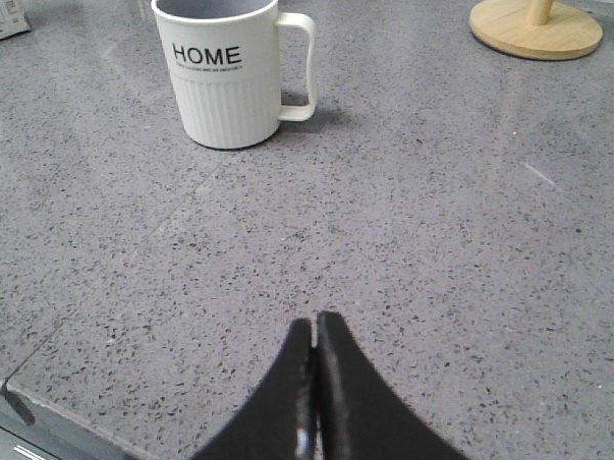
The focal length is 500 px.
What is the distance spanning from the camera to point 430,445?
66mm

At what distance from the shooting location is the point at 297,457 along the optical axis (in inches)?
2.57

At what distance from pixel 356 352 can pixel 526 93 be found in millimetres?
388

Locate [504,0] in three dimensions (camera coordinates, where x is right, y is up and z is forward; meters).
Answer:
(0.207, 0.241, 0.518)

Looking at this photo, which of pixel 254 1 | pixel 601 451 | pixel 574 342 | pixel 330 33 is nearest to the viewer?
pixel 601 451

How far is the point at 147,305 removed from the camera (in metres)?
0.261

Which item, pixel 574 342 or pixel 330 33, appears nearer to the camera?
pixel 574 342

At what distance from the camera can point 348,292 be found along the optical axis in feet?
0.866

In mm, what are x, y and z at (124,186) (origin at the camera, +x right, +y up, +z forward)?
(-122, 29, 336)

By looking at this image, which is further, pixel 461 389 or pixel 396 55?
pixel 396 55

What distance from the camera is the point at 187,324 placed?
25.2cm

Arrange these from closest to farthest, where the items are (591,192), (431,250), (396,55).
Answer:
(431,250)
(591,192)
(396,55)

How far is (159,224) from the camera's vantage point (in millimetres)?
308

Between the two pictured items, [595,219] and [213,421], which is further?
[595,219]

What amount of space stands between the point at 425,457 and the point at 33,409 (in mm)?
227

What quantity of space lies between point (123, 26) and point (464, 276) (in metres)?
0.462

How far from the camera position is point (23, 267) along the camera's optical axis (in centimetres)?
28.4

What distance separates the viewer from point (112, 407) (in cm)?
22.2

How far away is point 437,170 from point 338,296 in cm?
13.1

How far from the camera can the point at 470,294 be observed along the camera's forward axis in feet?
0.858

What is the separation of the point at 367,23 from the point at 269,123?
242 millimetres

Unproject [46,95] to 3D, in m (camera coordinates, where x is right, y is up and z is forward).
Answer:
(-0.223, 0.116, 0.432)

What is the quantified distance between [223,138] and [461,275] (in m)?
0.188
